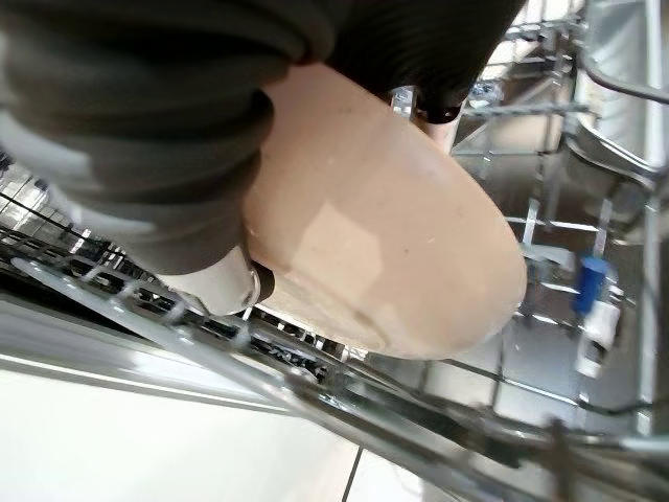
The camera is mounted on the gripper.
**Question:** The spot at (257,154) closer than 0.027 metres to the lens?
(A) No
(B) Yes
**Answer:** (A)

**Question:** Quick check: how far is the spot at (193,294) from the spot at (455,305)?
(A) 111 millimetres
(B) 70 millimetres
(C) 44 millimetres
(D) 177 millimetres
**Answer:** (B)

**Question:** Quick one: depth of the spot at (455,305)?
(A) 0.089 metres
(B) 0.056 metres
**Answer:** (A)

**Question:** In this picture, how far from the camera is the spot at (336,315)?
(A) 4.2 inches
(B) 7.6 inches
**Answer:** (A)

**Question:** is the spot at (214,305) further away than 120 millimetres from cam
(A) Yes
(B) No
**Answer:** (B)

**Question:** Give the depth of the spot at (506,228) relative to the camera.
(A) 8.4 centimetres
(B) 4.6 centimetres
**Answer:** (A)

